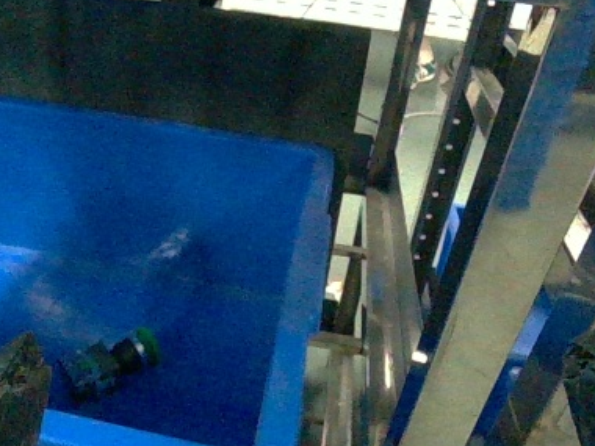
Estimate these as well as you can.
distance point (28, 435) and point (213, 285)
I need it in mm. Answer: 544 millimeters
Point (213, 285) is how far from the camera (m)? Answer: 0.631 meters
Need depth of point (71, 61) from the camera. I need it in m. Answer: 0.557 meters
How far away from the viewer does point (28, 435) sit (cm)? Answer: 9.0 centimeters
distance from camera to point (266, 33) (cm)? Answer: 52.6 centimeters
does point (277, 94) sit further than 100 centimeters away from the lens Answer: no
